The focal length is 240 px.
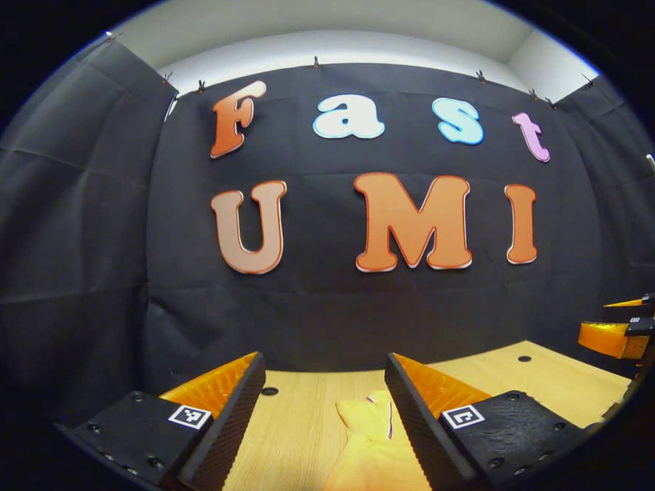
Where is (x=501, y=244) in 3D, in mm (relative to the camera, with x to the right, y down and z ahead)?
(523, -12, 574)

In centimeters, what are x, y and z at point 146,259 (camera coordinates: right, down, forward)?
(-64.9, 4.8, 66.6)

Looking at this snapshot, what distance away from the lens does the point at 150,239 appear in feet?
2.180

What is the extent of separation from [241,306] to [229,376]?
0.584 metres

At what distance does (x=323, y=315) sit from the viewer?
0.617m

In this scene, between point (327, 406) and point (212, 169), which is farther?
point (212, 169)

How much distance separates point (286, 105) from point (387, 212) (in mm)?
513

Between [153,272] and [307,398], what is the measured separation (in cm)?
67.9

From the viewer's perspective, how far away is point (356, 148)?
2.018 feet

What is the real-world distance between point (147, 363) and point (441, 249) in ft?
3.543

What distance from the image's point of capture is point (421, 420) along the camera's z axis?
6.5 centimetres

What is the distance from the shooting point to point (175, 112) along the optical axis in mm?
673

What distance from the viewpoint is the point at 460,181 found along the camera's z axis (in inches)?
23.16

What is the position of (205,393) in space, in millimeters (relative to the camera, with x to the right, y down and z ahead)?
(-58, 78, 79)

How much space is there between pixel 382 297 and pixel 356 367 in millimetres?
255

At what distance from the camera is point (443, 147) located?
60.7 centimetres

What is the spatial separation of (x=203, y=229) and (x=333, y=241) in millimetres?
408

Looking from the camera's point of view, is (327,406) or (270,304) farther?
(270,304)

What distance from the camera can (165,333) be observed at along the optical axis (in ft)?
2.145

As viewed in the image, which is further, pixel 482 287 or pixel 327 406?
pixel 482 287

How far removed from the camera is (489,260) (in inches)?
22.97
